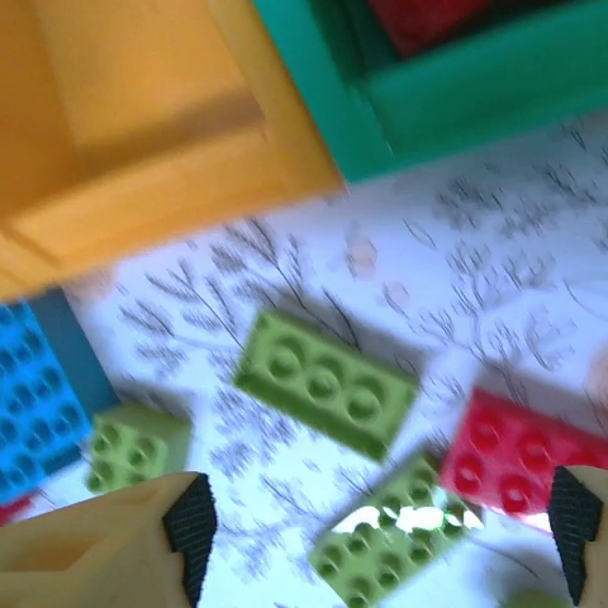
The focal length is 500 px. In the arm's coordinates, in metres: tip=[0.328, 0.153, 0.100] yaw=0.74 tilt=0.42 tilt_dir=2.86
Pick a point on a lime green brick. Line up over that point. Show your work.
Lime green brick: at (326, 384)
Where the gripper would land: (435, 382)
Offset right in the picture ≈ -0.039 m
Offset up in the picture ≈ 0.000 m
Picture right, in the arm's axes = (cos(yaw), sin(yaw)) = (cos(0.74), sin(0.74)) = (0.738, 0.674)
Picture up, in the arm's axes = (-sin(yaw), cos(yaw)) = (-0.674, 0.738)
Move = offset right × picture right + offset up × picture up = -0.039 × (0.738, 0.674) + 0.000 × (-0.674, 0.738) = (-0.029, -0.026) m
New position = tip + move = (0.328, 0.153) + (-0.029, -0.026) = (0.299, 0.127) m
Distance to move = √((-0.029)² + (-0.026)²) = 0.039 m
Lined up before moving (within 0.02 m)? 0.039 ≥ 0.02, so no
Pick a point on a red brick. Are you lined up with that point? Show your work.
Red brick: at (537, 450)
Where the gripper would land: (435, 382)
Offset right in the picture ≈ 0.034 m
Offset up in the picture ≈ -0.016 m
Picture right, in the arm's axes = (cos(yaw), sin(yaw)) = (cos(0.74), sin(0.74)) = (0.738, 0.674)
Picture up, in the arm's axes = (-sin(yaw), cos(yaw)) = (-0.674, 0.738)
Move = offset right × picture right + offset up × picture up = 0.034 × (0.738, 0.674) + (-0.016) × (-0.674, 0.738) = (0.036, 0.011) m
New position = tip + move = (0.328, 0.153) + (0.036, 0.011) = (0.364, 0.164) m
Distance to move = √(0.036² + 0.011²) = 0.038 m
Lined up (within 0.02 m)? 0.038 ≥ 0.02, so no
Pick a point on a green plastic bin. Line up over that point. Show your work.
Green plastic bin: at (537, 76)
Where the gripper would land: (435, 382)
Offset right in the picture ≈ 0.030 m
Offset up in the picture ≈ 0.086 m
Picture right, in the arm's axes = (cos(yaw), sin(yaw)) = (cos(0.74), sin(0.74)) = (0.738, 0.674)
Picture up, in the arm's axes = (-sin(yaw), cos(yaw)) = (-0.674, 0.738)
Move = offset right × picture right + offset up × picture up = 0.030 × (0.738, 0.674) + 0.086 × (-0.674, 0.738) = (-0.036, 0.084) m
New position = tip + move = (0.328, 0.153) + (-0.036, 0.084) = (0.292, 0.237) m
Distance to move = √((-0.036)² + 0.084²) = 0.091 m
Lined up before moving (within 0.02 m)? 0.091 ≥ 0.02, so no
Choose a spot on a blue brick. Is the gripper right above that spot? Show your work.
Blue brick: at (18, 380)
Where the gripper would land: (435, 382)
Offset right in the picture ≈ -0.164 m
Offset up in the picture ≈ 0.000 m
Picture right, in the arm's axes = (cos(yaw), sin(yaw)) = (cos(0.74), sin(0.74)) = (0.738, 0.674)
Picture up, in the arm's axes = (-sin(yaw), cos(yaw)) = (-0.674, 0.738)
Move = offset right × picture right + offset up × picture up = -0.164 × (0.738, 0.674) + 0.000 × (-0.674, 0.738) = (-0.121, -0.111) m
New position = tip + move = (0.328, 0.153) + (-0.121, -0.111) = (0.207, 0.042) m
Distance to move = √((-0.121)² + (-0.111)²) = 0.164 m
Lined up (within 0.02 m)? 0.164 ≥ 0.02, so no
